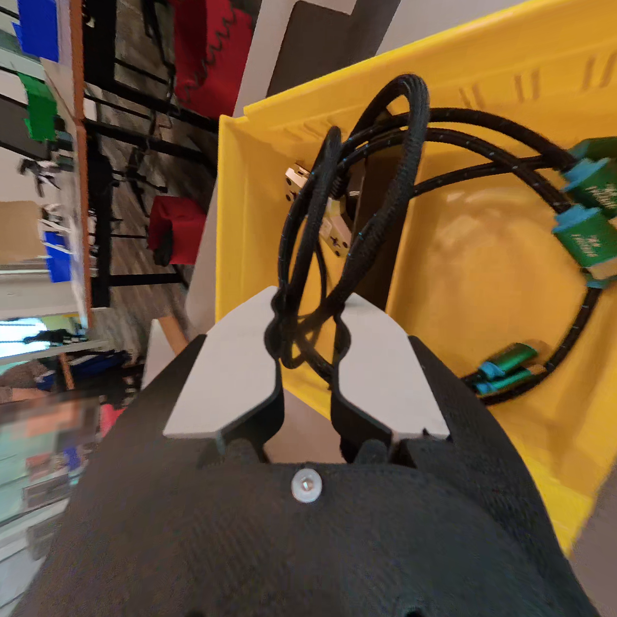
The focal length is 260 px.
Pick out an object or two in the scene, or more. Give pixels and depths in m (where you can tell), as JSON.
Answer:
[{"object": "black braided HDMI cables", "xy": [377, 213]}, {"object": "yellow plastic bin", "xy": [484, 267], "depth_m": 0.194}]

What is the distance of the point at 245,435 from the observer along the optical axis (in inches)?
2.68

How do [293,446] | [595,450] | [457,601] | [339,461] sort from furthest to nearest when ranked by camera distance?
[293,446]
[339,461]
[595,450]
[457,601]

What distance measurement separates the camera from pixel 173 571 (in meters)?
0.040

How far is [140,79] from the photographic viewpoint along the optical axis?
2.312 meters

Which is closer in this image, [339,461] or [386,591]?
[386,591]

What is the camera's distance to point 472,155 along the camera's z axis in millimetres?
187

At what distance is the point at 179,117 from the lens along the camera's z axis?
1.456 meters

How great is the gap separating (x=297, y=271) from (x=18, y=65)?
195.83 inches

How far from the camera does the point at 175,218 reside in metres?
1.681

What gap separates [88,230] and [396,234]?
5.415ft

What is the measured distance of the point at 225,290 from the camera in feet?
0.883

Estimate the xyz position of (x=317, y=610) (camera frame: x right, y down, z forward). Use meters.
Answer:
(0.001, 0.043, 0.037)

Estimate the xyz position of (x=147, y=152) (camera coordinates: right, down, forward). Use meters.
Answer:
(-1.496, -1.446, 2.403)

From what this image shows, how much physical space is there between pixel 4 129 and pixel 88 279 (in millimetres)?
1497

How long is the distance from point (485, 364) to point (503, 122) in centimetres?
14.2

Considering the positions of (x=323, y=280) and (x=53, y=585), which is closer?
(x=53, y=585)

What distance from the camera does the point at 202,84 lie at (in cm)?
121.8
